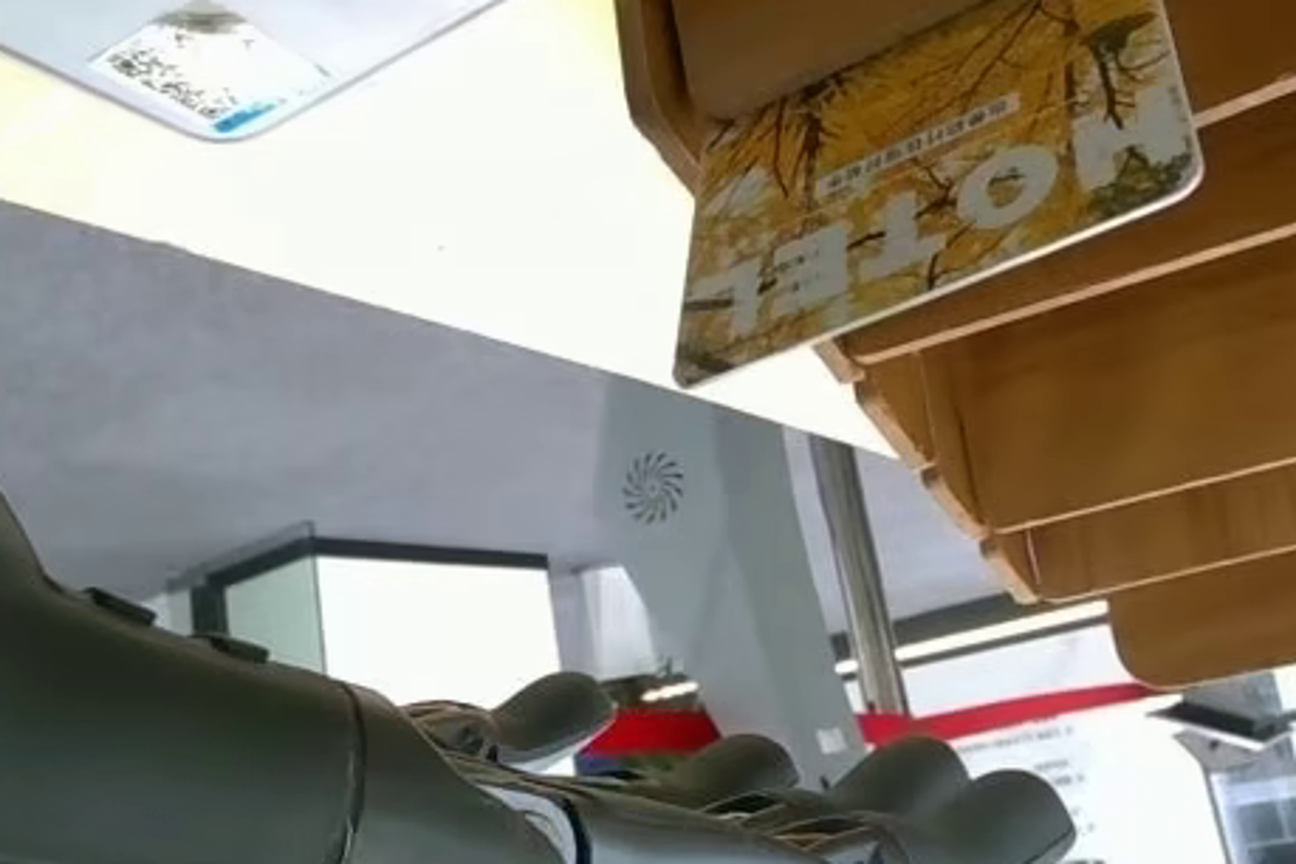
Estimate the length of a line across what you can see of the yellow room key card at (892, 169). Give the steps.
True span ≈ 5.5 cm
Endpoints: (694, 247), (1175, 60)
Span in the image = √((1175 - 694)² + (247 - 60)²) = 516 px
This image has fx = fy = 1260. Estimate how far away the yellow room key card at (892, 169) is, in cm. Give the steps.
Distance = focal length · true span / span in the image = 1260 · 5.5 / 516 = 13.4 cm
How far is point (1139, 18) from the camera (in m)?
0.125
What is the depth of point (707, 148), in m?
0.157
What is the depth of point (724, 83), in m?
0.153
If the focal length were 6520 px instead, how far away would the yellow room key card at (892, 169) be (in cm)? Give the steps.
Distance = focal length · true span / span in the image = 6520 · 5.5 / 516 = 69.5 cm
